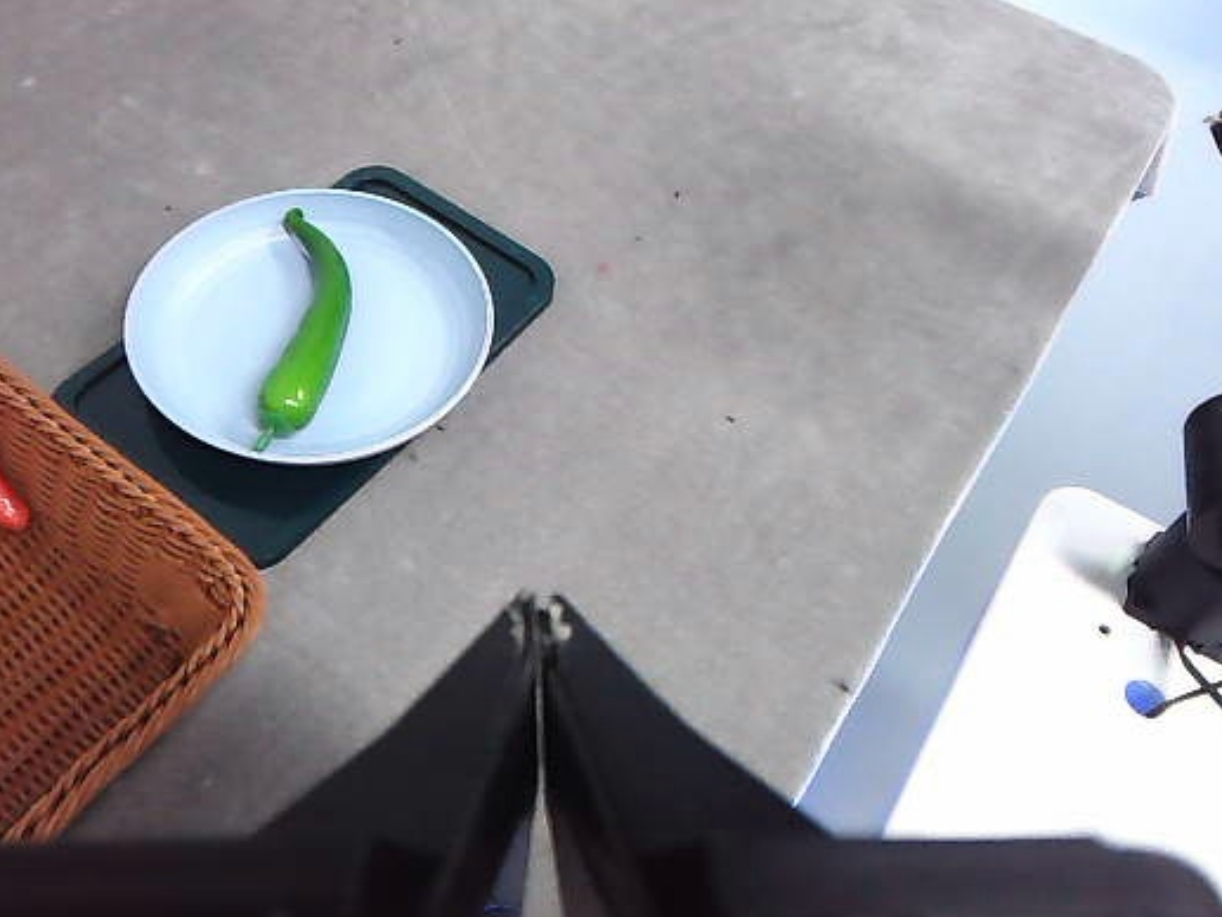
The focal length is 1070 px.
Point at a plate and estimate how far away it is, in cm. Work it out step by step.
Pixel: (221, 296)
Edge pixels: (126, 327), (492, 327)
Apparent size = 492 − 126 = 366 px
Actual size ≈ 20.1 cm
Distance = focal length × actual size / apparent size = 1070 × 20.1 / 366 = 58.8 cm
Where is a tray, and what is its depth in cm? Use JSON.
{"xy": [268, 509], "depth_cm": 54.8}
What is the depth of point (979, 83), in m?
0.809
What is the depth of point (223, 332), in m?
0.613
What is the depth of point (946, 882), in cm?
5.4
